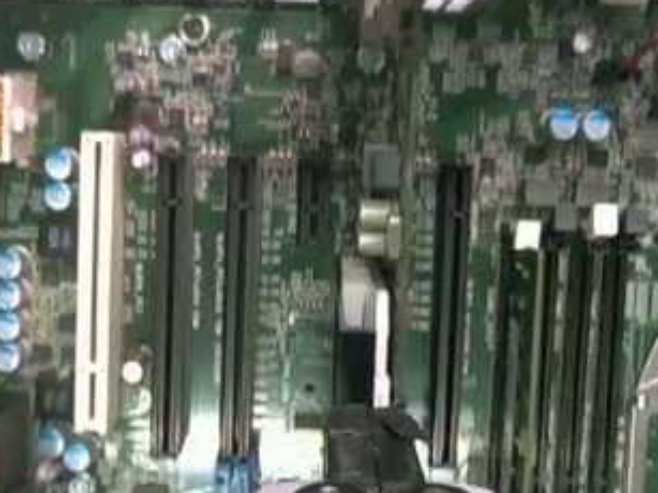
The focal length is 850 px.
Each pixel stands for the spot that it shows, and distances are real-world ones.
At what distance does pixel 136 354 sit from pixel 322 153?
0.081 meters

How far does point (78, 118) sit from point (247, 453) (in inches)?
4.39

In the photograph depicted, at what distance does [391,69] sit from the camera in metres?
0.245

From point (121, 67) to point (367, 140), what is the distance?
0.248 ft

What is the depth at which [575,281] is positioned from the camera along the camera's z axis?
0.821ft

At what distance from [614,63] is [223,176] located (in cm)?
11.9

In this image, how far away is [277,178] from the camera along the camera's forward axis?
249 mm

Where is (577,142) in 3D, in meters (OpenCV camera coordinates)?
(0.073, -0.031, 0.247)

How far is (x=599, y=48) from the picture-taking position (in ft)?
0.796

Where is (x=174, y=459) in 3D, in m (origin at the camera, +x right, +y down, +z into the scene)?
(-0.046, 0.063, 0.259)

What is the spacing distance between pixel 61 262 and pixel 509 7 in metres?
0.152

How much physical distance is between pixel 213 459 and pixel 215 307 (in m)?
0.046

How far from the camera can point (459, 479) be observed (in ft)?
0.849

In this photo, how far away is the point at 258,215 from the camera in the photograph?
24.9 cm

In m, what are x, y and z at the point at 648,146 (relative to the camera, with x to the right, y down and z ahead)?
(0.095, -0.030, 0.248)

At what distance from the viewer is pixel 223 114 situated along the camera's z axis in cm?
24.7

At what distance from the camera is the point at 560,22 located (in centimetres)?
24.2

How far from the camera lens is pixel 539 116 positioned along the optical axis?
0.247m
